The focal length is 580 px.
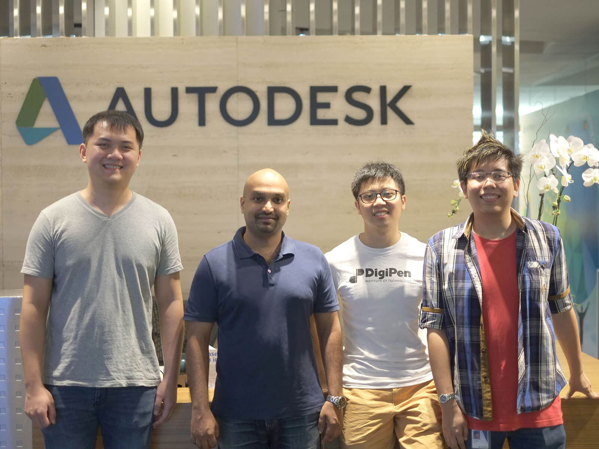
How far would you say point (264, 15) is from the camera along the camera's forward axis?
425cm

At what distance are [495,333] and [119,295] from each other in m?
1.36

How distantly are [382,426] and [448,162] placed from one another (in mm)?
2342

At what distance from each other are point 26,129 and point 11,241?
0.81 meters

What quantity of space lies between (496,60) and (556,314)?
110 inches

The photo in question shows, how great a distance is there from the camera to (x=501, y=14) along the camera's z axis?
177 inches

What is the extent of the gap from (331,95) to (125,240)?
7.84ft

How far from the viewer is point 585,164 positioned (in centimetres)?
586

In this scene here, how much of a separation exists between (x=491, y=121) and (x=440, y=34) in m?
0.76

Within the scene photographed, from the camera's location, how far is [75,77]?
13.5 ft

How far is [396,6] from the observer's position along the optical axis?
173 inches

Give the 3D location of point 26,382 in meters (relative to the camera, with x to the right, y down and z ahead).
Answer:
(-0.95, 0.55, 2.02)

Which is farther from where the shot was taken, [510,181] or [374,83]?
[374,83]

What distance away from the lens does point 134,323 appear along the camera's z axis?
83.4 inches

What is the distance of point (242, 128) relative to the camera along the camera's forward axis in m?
4.14

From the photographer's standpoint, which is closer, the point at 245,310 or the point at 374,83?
the point at 245,310

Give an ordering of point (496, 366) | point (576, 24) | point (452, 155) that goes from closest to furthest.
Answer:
point (496, 366) < point (452, 155) < point (576, 24)

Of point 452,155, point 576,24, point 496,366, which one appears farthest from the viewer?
point 576,24

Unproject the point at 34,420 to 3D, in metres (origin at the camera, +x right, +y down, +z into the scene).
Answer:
(-0.92, 0.68, 2.02)

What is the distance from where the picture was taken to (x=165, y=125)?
4.13m

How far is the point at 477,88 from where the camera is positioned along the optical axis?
4.52 meters

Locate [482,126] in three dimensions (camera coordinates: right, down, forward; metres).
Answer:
(1.41, -0.76, 4.47)

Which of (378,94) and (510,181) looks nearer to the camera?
(510,181)
